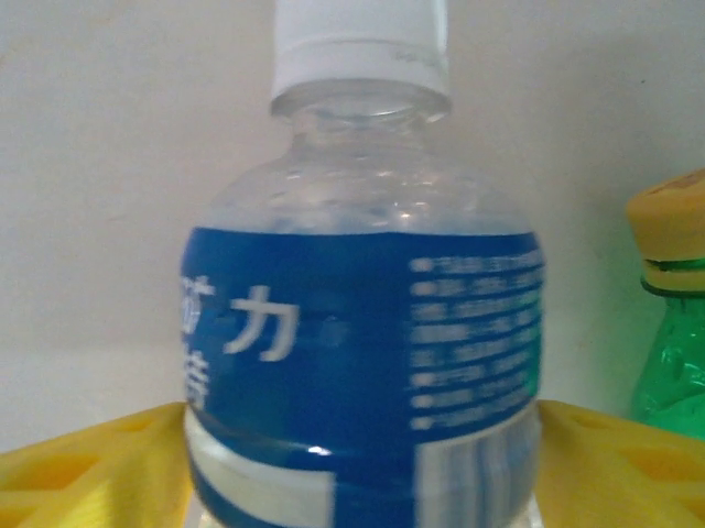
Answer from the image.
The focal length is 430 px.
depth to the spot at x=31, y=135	4 in
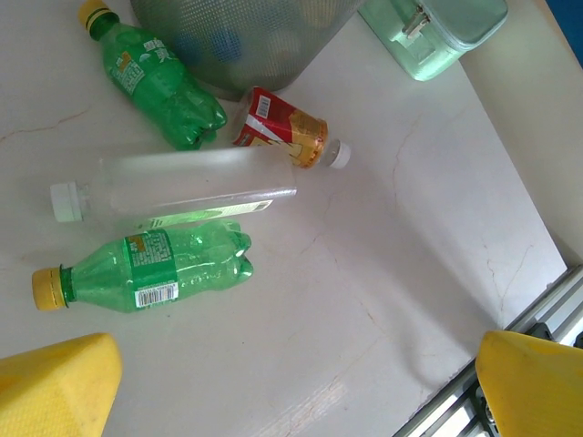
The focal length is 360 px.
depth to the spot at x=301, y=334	14 in
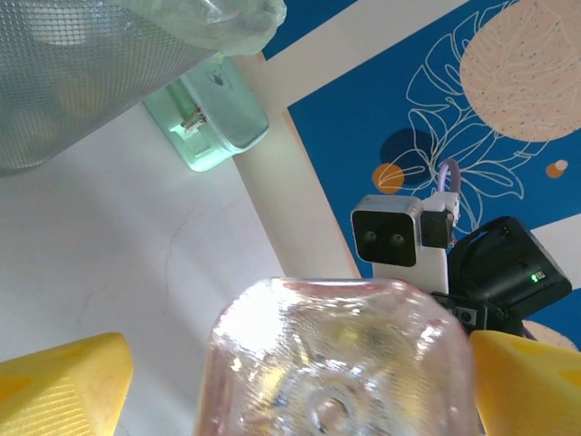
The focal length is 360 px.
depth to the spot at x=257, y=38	10 in
